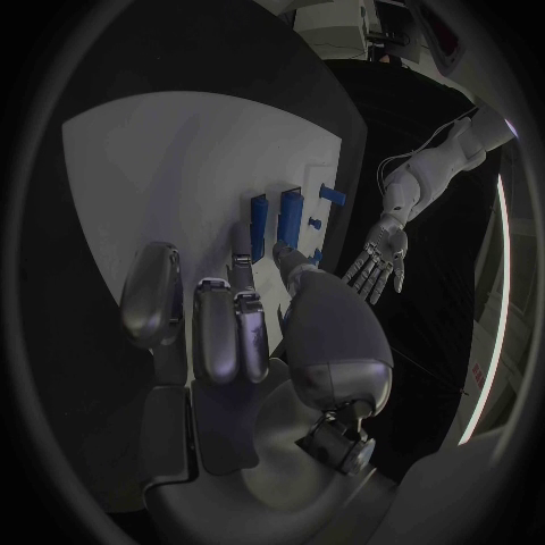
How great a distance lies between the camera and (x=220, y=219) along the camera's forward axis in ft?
0.40

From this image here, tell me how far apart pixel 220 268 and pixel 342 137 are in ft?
1.12

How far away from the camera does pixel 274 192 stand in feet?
0.47

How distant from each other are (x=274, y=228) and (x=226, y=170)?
0.07m

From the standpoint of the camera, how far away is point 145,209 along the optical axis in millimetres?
72

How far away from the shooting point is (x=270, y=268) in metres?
0.22

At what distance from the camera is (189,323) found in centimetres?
12.8

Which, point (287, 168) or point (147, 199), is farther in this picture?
point (287, 168)

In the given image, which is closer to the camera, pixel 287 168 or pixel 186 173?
pixel 186 173

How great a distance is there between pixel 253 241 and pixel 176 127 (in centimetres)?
10.1

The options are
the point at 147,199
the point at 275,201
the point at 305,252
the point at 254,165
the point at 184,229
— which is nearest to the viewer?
the point at 147,199

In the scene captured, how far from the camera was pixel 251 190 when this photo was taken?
13.5 cm

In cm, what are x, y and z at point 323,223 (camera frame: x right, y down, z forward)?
(12.1, -8.7, 32.2)

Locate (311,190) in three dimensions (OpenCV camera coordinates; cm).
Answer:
(6.6, -10.1, 21.7)

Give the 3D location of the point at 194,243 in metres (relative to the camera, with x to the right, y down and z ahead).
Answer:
(-0.058, -0.018, 0.110)

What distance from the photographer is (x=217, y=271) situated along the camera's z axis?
139 mm

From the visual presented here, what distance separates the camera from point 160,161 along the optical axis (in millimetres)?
69

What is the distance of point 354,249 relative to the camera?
753 millimetres

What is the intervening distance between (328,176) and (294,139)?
0.14 meters

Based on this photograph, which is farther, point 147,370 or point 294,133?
point 294,133

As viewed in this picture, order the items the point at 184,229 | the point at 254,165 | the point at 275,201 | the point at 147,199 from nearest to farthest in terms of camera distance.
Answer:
the point at 147,199 → the point at 184,229 → the point at 254,165 → the point at 275,201

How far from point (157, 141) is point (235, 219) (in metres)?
0.08

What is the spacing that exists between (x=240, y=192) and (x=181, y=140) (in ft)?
0.20
